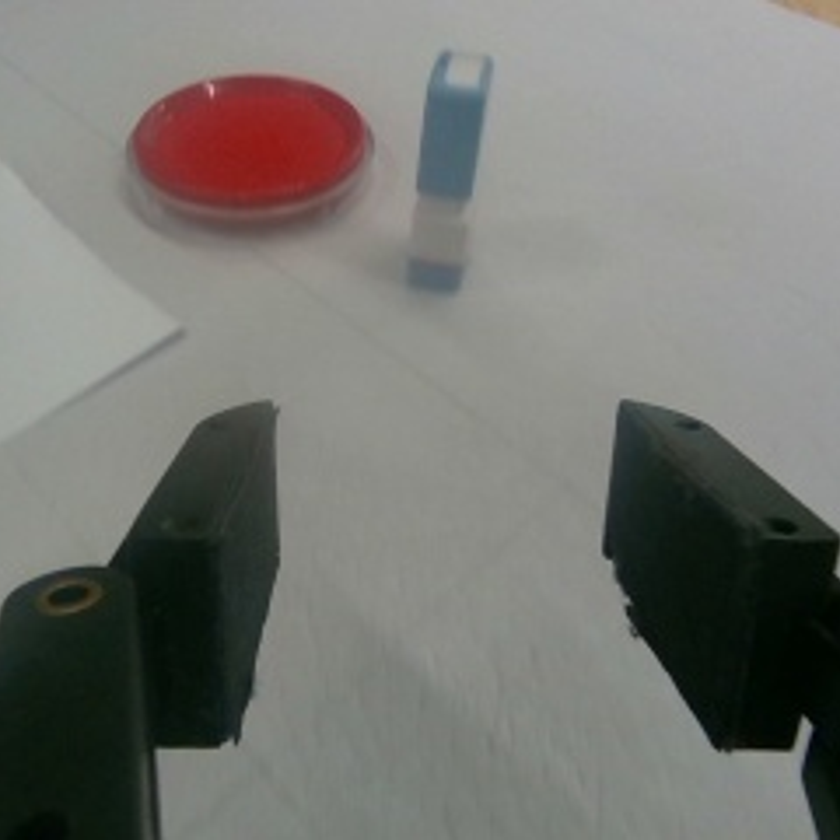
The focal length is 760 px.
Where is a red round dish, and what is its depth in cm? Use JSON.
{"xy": [250, 145], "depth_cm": 24.7}
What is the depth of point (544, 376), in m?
0.203
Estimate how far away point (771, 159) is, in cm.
27.4
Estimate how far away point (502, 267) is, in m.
0.231
